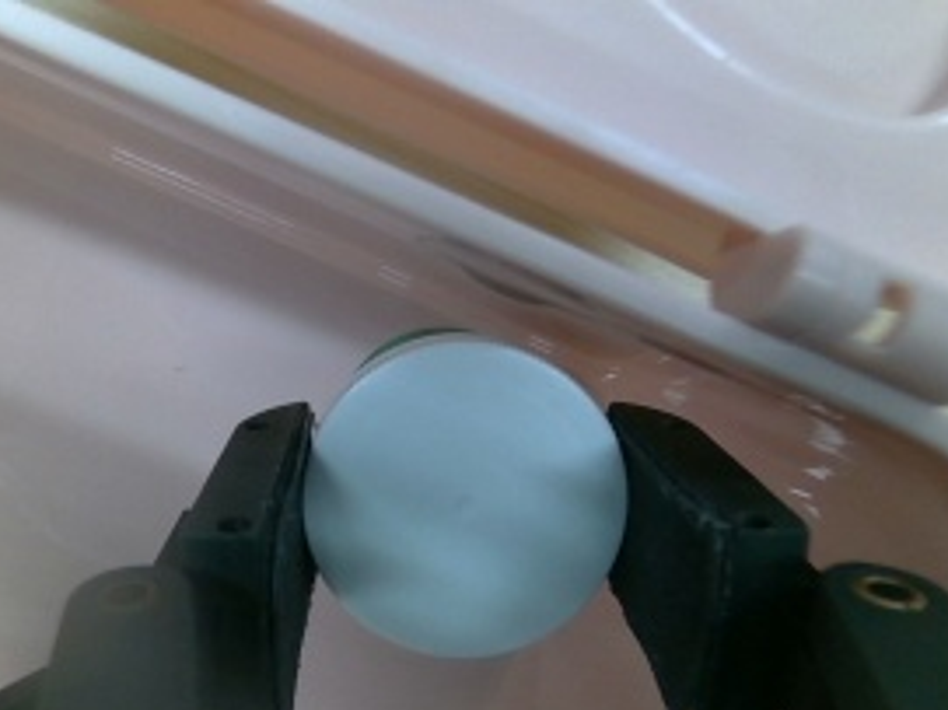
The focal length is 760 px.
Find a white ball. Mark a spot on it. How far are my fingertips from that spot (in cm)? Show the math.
Where the fingertips would meet: at (450, 477), depth ≈ 11.2 cm
White ball: at (467, 494), depth ≈ 9.2 cm
Forward = object depth - fingertip depth = 9.2 - 11.2 = -2.0 cm
Right of the fingertips ≈ 0.0 cm
Down from the fingertips ≈ 0.1 cm
Distance = √(forward² + right² + down²) = √((-2.0)² + 0.0² + 0.1²) = 2.0 cm
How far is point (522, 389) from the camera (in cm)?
9.1
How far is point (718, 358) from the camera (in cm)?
6.7
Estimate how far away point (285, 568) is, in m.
0.082
